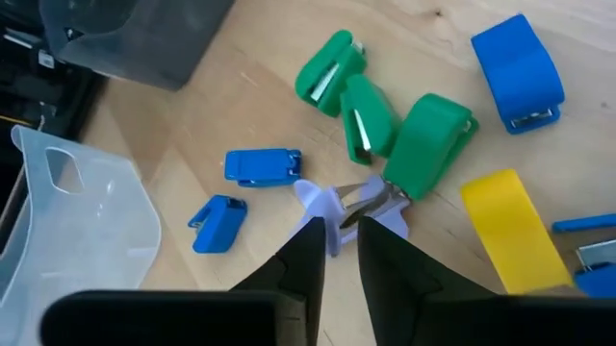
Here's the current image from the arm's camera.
To point my fingers straight at the blue stapler seen at (516,62), up or down in my image?
Up.
How far does the blue stapler seen at (516,62) lie from the point of view of this shot in cm? A rough figure will do.
10 cm.
How much lateral travel brings the tool tip in line with the blue stapler seen at (516,62) in cm? A rough figure will do.
Right 6 cm.
